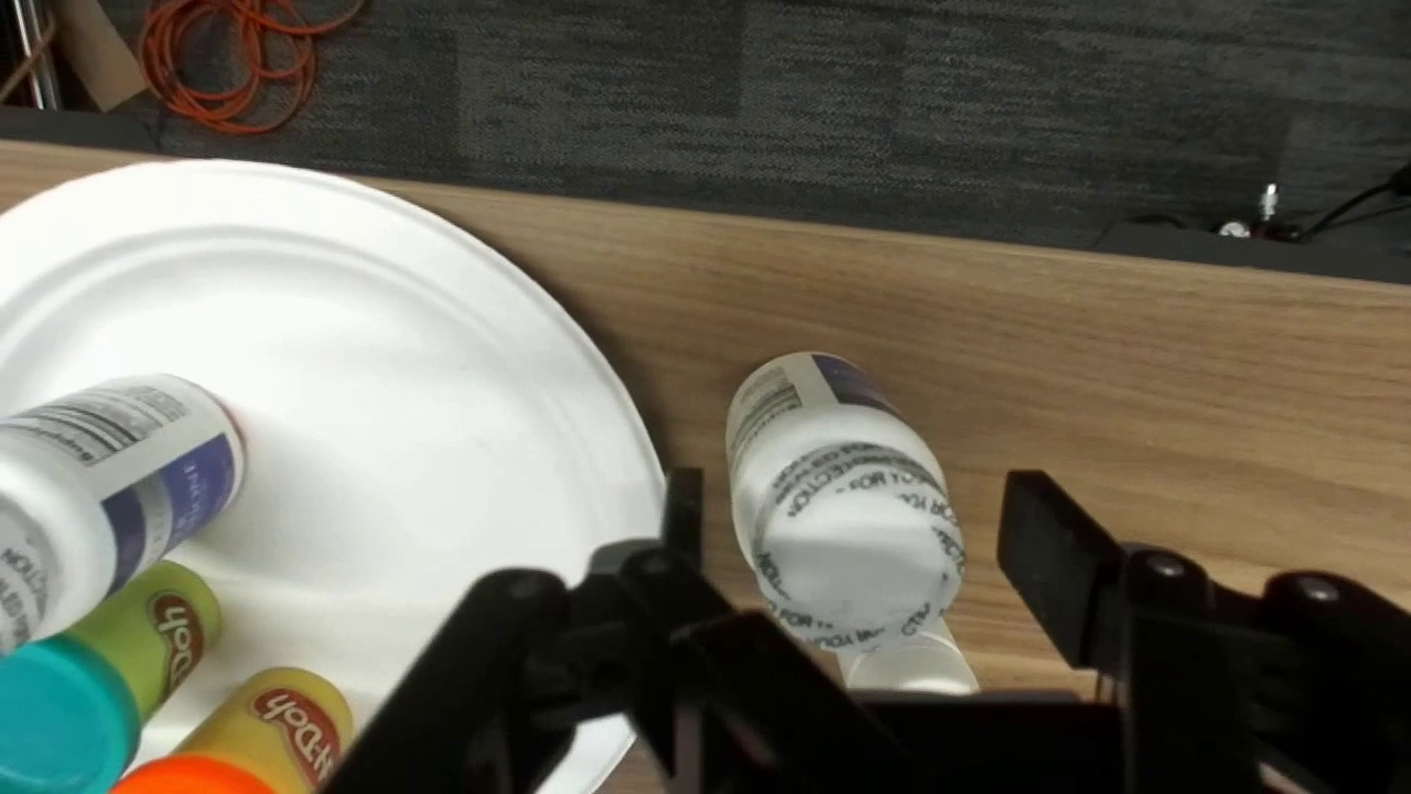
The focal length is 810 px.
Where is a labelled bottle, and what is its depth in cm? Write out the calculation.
Pixel: (133, 475)
Opposite edges: (67, 395), (131, 579)
Size in pixels = √((131 - 67)² + (579 - 395)²) = 195 px
Actual size ≈ 4.7 cm
Depth = focal length × actual size / size in pixels = 810 × 4.7 / 195 = 19.5 cm
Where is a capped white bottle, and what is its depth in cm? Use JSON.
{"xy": [849, 529], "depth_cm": 15.1}
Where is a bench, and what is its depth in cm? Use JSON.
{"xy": [1158, 364], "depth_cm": 22.9}
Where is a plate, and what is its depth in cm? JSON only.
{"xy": [430, 398], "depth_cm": 22.5}
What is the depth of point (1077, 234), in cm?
127.6
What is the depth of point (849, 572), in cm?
15.3
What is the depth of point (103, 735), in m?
0.195
